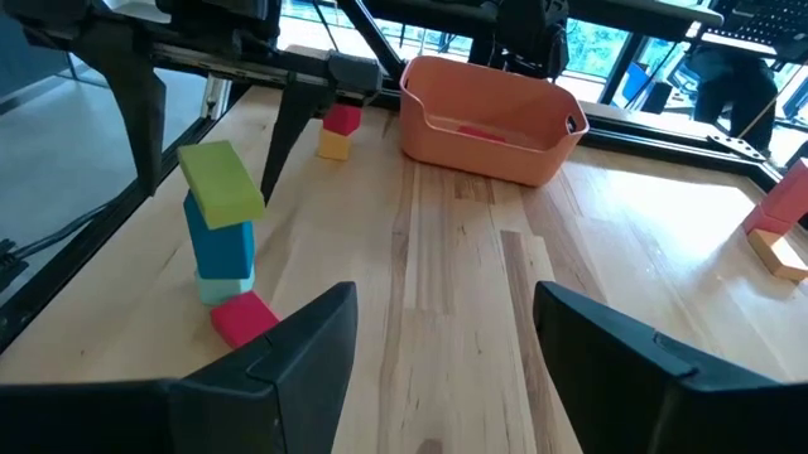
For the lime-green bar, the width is 3 centimeters.
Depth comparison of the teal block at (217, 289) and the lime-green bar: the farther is the teal block.
